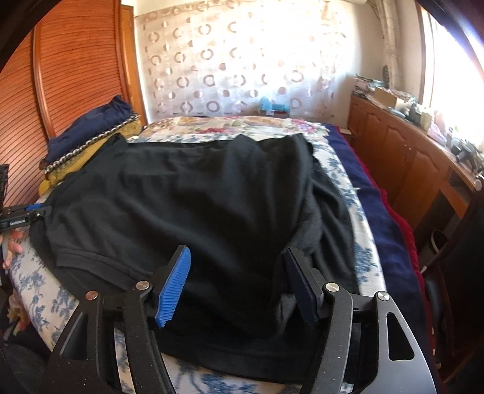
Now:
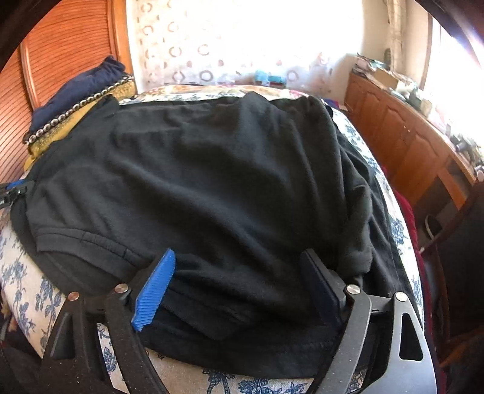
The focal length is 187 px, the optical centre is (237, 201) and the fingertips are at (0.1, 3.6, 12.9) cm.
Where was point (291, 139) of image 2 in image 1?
[264, 183]
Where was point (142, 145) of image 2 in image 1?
[144, 186]
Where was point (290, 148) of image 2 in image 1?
[263, 191]
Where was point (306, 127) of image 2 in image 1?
[282, 168]
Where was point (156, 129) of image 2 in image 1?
[157, 172]
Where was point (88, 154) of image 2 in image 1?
[100, 190]
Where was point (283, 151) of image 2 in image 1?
[255, 194]
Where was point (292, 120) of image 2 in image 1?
[270, 162]
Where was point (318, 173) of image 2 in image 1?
[282, 213]
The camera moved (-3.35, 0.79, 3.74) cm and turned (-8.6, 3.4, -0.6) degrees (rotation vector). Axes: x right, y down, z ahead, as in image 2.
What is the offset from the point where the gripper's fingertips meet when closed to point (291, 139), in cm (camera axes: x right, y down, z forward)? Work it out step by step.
In image 1: (264, 183)
Lens distortion: too large to triangulate
Depth by eye ≈ 16.4 cm
Right of the camera ≈ 5.1 cm
Down from the camera ≈ -5.8 cm
From the fingertips = (right, down, depth) − fingertips = (5.1, -5.8, 16.4) − (0.1, 3.6, 12.9) = (5.0, -9.4, 3.5) cm
Between the fingers? no
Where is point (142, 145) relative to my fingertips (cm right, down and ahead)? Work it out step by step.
In image 1: (144, 186)
Lens distortion: too large to triangulate
Depth by eye ≈ 19.3 cm
Right of the camera ≈ -11.2 cm
Down from the camera ≈ -6.5 cm
From the fingertips = (right, down, depth) − fingertips = (-11.2, -6.5, 19.3) − (0.1, 3.6, 12.9) = (-11.3, -10.1, 6.4) cm
Between the fingers? no
